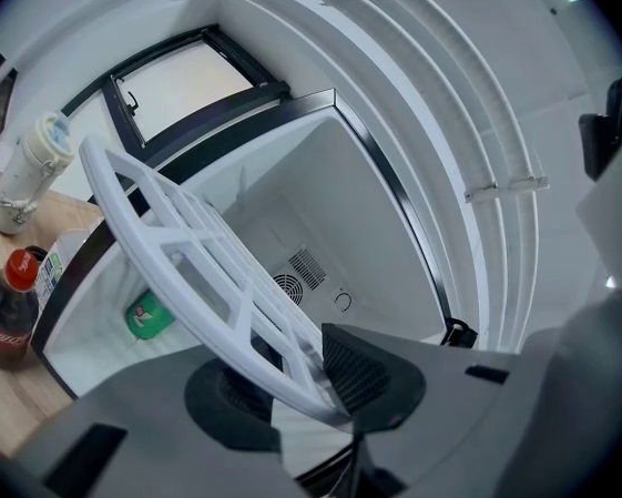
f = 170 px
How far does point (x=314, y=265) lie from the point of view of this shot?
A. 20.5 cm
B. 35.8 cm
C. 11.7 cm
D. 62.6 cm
B
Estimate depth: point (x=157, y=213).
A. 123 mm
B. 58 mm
B
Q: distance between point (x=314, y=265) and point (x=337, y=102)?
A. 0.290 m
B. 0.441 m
A
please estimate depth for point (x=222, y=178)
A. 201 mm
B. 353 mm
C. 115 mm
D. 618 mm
C
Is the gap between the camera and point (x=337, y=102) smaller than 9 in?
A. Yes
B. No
A
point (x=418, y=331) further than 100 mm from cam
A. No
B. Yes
B
